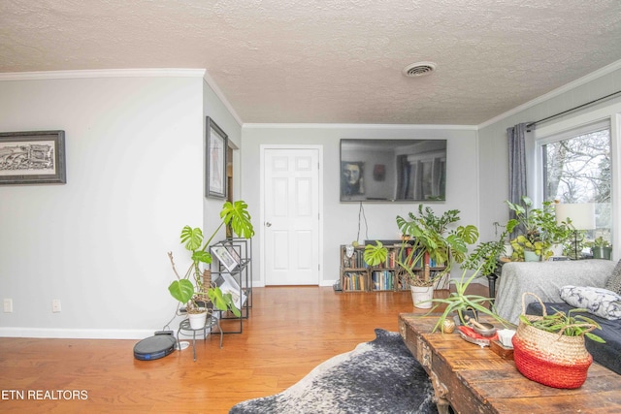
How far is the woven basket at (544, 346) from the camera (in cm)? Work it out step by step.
Opposite edges: (536, 295), (536, 382)
Physical span ≈ 29.9 cm
Span in the image = 382 − 295 = 87 px
Focal length ≈ 280 px
Depth = focal length × physical span / span in the image = 280 × 29.9 / 87 = 96.2 cm
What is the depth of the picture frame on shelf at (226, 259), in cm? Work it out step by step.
Opposite edges: (213, 245), (235, 268)
Physical span ≈ 29.5 cm
Span in the image = √((235 − 213)² + (268 − 245)²) = 32 px
Depth = focal length × physical span / span in the image = 280 × 29.5 / 32 = 258.1 cm
